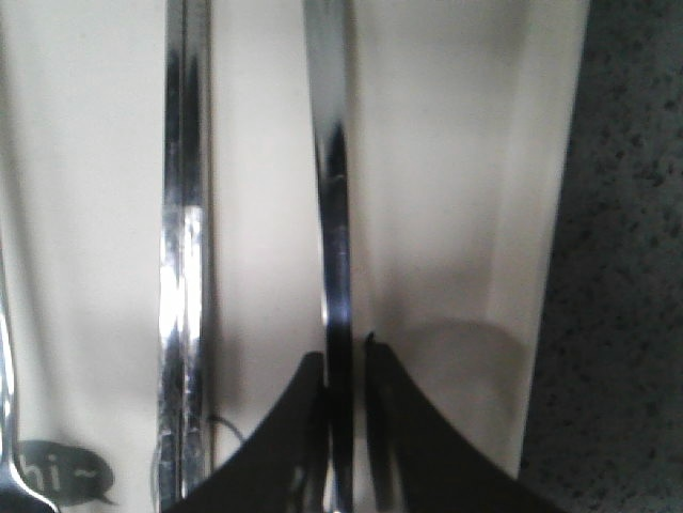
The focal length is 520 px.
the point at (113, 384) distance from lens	5.2 inches
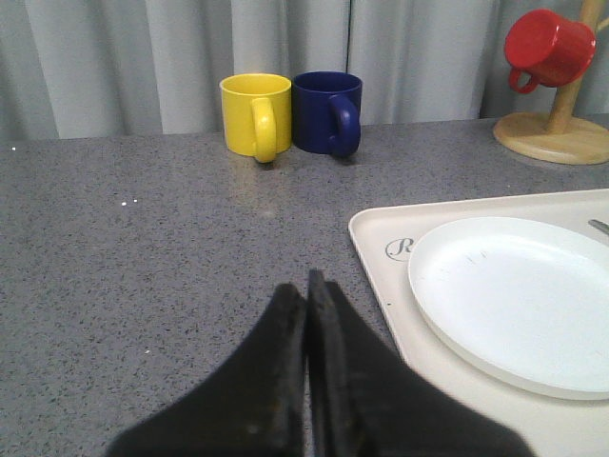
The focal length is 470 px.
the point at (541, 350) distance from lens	12.6 inches
